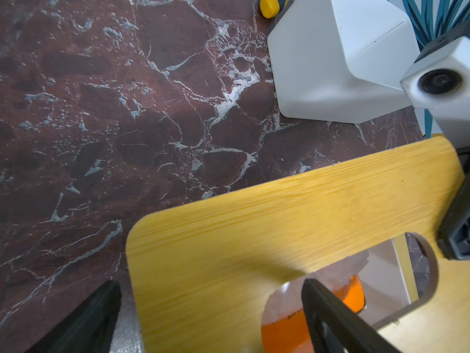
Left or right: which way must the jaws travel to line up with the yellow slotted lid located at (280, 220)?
right
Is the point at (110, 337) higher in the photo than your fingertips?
no
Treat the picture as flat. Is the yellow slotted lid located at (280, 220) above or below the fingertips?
above
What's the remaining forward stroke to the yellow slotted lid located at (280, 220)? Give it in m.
0.014 m
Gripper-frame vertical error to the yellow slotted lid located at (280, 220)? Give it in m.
0.027 m up
